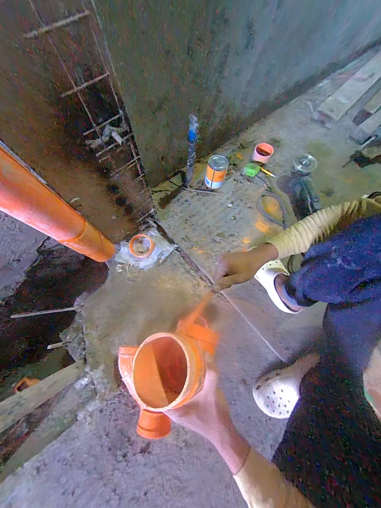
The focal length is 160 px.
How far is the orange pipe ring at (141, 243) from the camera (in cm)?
64.2
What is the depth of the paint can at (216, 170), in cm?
69.3
